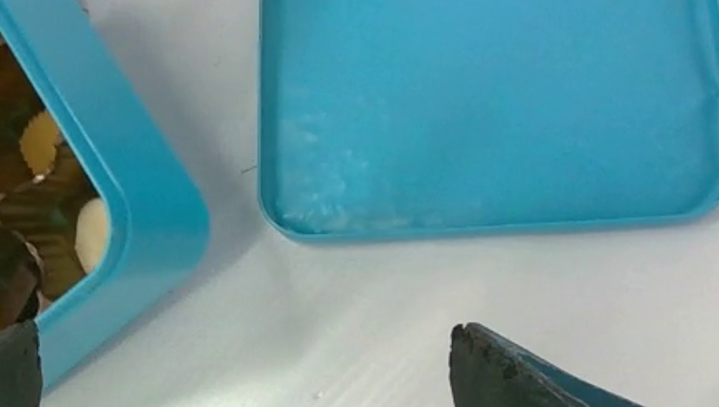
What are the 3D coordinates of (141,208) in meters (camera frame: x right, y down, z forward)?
(-0.069, 0.001, 0.220)

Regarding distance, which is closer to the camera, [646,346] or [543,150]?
[646,346]

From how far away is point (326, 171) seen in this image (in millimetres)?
319

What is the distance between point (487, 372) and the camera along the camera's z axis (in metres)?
0.13

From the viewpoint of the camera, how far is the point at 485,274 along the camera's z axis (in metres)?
0.30

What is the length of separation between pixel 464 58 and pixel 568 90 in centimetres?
4.5

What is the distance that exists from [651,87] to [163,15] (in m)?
0.22

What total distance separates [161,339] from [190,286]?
0.03 meters

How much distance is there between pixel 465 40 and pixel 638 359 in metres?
0.15

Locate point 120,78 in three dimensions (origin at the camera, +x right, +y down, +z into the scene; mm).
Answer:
(-92, -48, 270)

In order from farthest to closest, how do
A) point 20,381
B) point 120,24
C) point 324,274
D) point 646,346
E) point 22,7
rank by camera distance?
point 120,24 > point 324,274 > point 646,346 > point 22,7 > point 20,381

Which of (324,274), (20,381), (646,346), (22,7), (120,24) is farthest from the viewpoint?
(120,24)

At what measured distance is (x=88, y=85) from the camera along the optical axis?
9.49 inches

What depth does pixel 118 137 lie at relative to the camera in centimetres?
23.5

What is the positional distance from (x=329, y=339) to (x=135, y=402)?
9.1 cm

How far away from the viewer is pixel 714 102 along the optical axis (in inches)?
11.96

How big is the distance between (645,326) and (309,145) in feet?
0.50

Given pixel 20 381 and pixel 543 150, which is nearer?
pixel 20 381

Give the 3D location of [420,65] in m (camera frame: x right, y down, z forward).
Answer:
(0.026, -0.060, 0.328)

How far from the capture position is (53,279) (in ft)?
0.83

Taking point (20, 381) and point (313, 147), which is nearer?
point (20, 381)

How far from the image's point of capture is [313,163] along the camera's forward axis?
0.32 m

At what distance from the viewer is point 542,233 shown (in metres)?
0.30
